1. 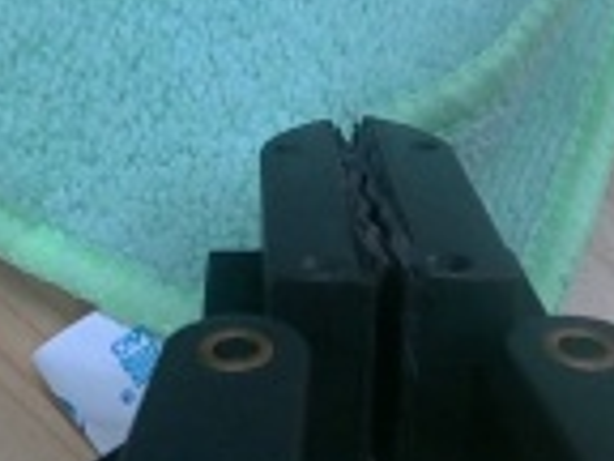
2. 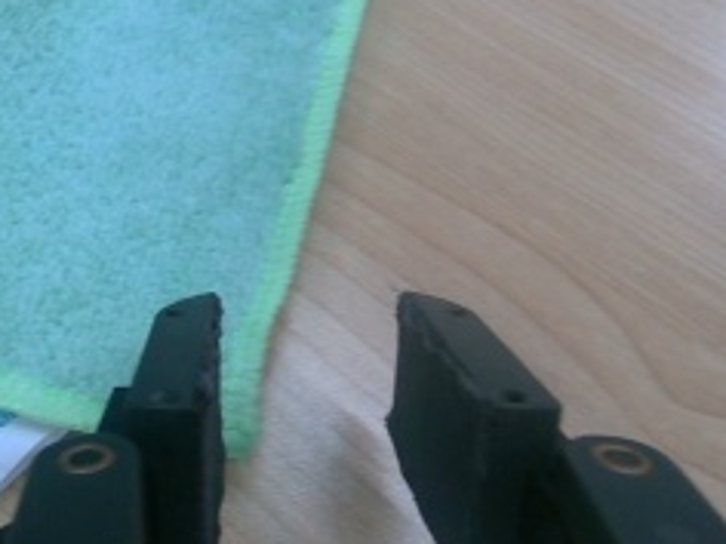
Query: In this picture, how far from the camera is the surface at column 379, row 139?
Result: 6.6 inches
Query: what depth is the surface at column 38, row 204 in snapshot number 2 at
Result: 5.7 inches
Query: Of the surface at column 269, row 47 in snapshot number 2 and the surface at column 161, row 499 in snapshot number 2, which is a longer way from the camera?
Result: The surface at column 269, row 47 in snapshot number 2
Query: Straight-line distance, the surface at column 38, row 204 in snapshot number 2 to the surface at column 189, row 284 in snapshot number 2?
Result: 1.6 inches
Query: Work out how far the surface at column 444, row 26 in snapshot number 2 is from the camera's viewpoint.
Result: 7.4 inches
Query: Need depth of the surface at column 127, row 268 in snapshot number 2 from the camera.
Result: 5.5 inches
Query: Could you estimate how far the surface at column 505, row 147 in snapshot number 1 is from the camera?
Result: 5.2 inches
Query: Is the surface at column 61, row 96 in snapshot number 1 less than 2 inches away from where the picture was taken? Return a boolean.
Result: False
